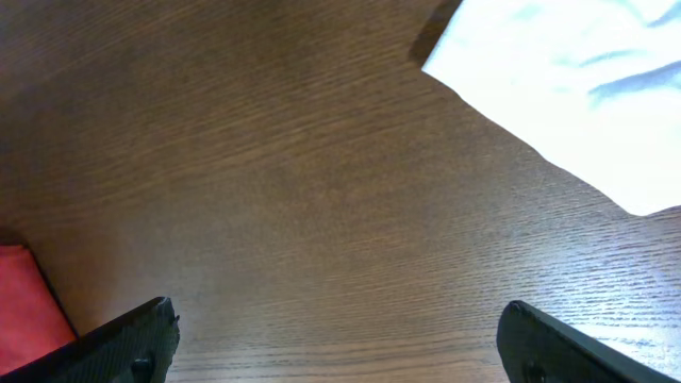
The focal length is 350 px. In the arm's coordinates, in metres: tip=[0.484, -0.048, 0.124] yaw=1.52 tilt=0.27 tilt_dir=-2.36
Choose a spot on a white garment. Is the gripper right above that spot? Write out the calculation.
White garment: at (564, 67)
Where the gripper would land: (379, 196)
Error right in the picture ≈ 0.091 m
Error up in the picture ≈ 0.076 m
Picture right, in the arm's axes = (cos(yaw), sin(yaw)) = (cos(1.52), sin(1.52)) = (0.051, 0.999)
Picture up, in the arm's axes = (-sin(yaw), cos(yaw)) = (-0.999, 0.051)
Move = error right × picture right + error up × picture up = 0.091 × (0.051, 0.999) + 0.076 × (-0.999, 0.051) = (-0.071, 0.095) m
Target = tip + move = (0.484, -0.048) + (-0.071, 0.095) = (0.413, 0.047) m
Distance to move = √((-0.071)² + 0.095²) = 0.119 m
Lined up (within 0.02 m)? 0.119 ≥ 0.02, so no
